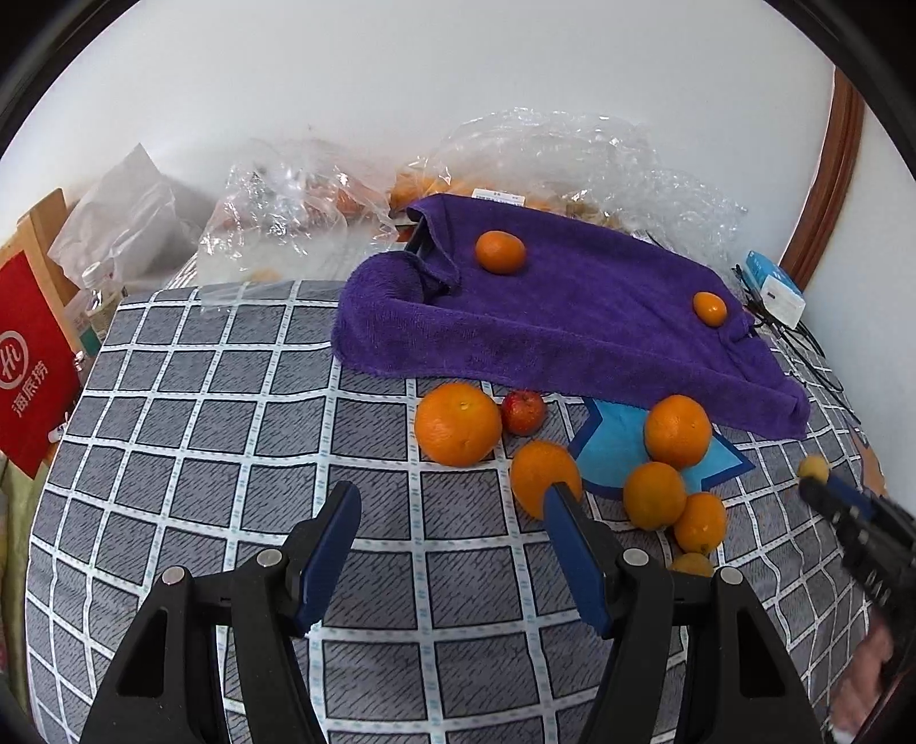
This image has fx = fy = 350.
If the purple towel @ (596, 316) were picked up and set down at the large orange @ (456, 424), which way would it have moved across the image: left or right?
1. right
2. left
2.
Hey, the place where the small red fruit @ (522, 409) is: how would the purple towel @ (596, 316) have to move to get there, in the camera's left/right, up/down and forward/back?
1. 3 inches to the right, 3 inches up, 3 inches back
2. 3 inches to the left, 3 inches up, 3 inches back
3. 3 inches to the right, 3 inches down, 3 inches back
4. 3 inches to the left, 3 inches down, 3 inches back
4.
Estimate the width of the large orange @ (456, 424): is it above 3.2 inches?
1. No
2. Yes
1.
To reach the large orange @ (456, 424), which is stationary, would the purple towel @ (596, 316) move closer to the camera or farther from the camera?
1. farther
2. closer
2.
